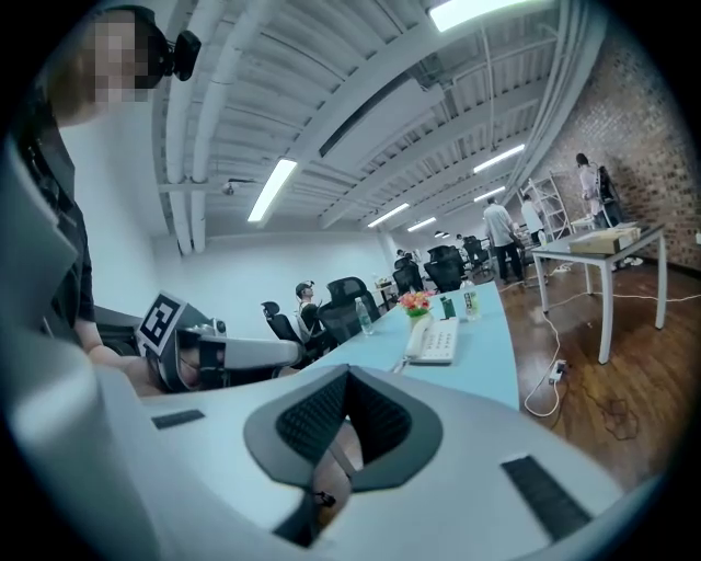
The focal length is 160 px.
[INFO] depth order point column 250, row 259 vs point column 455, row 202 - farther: point column 455, row 202
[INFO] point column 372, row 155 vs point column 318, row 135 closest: point column 318, row 135
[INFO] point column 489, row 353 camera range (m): 0.4
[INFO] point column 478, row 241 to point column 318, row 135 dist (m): 4.5
